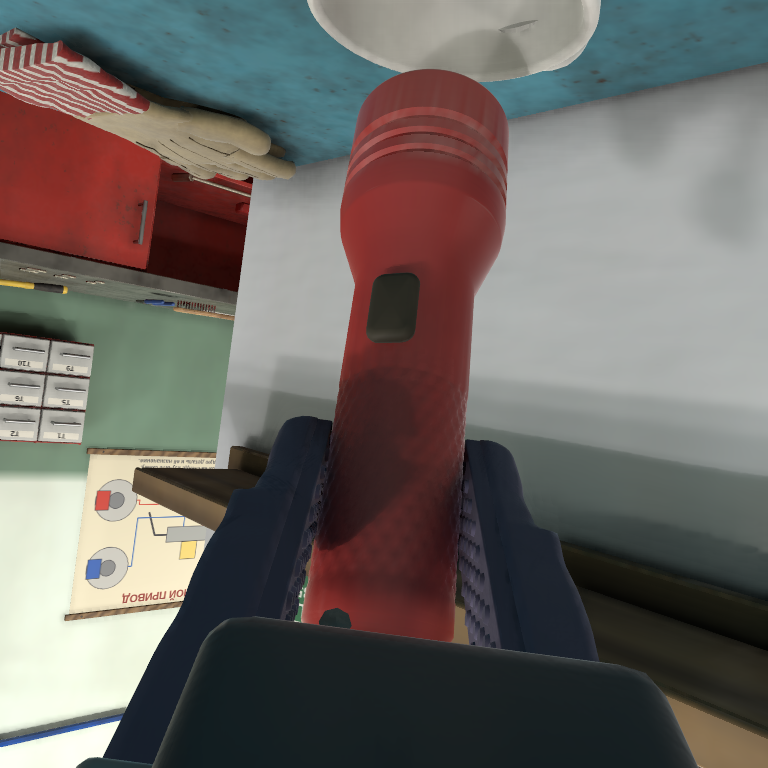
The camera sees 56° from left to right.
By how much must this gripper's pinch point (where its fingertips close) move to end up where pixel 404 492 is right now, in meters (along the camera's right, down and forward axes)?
(0.002, 0.003, -0.028)

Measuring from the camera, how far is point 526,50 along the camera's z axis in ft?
0.732

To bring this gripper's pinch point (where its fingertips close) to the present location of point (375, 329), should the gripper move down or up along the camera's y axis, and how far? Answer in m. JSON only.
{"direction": "up", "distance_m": 0.030}

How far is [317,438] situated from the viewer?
0.154m

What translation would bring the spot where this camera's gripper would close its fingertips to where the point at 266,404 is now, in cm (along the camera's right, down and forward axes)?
(-11.8, 0.2, 54.3)

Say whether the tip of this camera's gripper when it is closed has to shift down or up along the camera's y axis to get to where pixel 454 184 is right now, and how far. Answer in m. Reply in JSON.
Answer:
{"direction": "up", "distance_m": 0.066}

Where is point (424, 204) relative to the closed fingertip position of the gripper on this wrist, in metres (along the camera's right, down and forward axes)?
(0.007, -0.060, 0.002)

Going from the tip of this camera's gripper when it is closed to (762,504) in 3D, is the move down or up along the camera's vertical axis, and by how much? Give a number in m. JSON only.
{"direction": "down", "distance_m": 0.044}

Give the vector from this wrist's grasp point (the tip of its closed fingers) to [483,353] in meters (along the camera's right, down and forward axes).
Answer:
(0.069, -0.040, 0.350)

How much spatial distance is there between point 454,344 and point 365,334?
20mm

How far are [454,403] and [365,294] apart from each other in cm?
3.4

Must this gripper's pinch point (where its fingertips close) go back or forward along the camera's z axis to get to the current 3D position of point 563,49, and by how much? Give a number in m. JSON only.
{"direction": "forward", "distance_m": 0.041}

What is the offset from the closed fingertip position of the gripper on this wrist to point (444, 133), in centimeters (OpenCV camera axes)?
(1.3, -8.1, 1.2)

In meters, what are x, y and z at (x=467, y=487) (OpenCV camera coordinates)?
(0.017, 0.021, 0.149)

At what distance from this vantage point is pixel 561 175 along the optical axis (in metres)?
0.482

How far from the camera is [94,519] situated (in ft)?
8.560

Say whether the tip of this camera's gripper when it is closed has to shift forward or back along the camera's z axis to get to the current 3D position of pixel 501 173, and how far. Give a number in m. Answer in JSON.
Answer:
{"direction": "forward", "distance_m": 0.022}

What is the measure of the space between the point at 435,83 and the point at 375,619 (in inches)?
5.28

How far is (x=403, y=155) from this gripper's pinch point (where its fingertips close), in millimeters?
74

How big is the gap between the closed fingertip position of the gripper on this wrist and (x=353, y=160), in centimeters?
8.2
